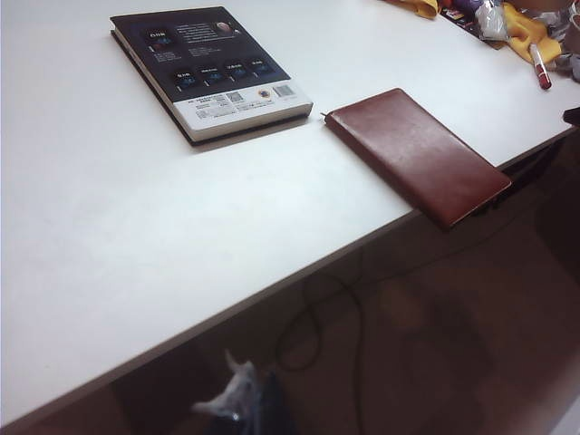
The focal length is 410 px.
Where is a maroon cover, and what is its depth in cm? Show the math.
Position in the image: (441, 177)
Edges: (353, 103), (478, 206)
Size in the image = √((478 − 353)² + (206 − 103)²) = 162 px
Physical size ≈ 21.5 cm
Distance from the camera = focal length × physical size ÷ size in the image = 410 × 21.5 ÷ 162 = 54.4 cm
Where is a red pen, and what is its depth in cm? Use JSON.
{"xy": [538, 65], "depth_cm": 82.2}
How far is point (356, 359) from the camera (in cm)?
117.6
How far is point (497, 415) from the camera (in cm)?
116.5
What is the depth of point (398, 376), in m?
1.172
